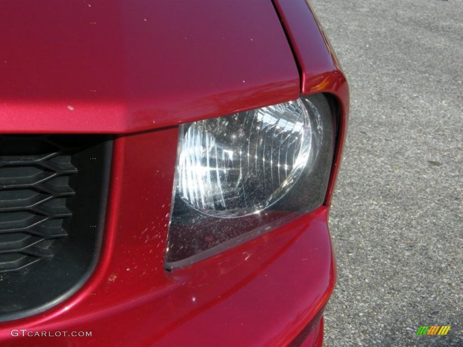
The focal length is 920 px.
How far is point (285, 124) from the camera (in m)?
1.395
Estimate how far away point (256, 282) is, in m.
1.338
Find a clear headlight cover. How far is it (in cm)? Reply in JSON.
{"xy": [248, 175], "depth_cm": 138.4}
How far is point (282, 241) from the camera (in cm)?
141.0
